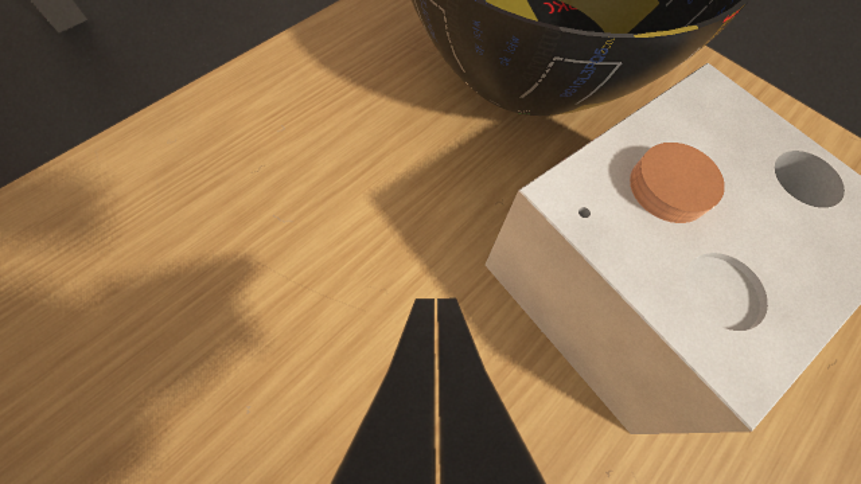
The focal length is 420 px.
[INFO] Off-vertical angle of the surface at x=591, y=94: 23°
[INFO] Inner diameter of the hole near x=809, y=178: 0.024 meters
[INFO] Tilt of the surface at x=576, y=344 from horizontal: 90°
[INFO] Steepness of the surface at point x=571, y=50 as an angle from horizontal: 86°
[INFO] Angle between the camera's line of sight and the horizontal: 65°
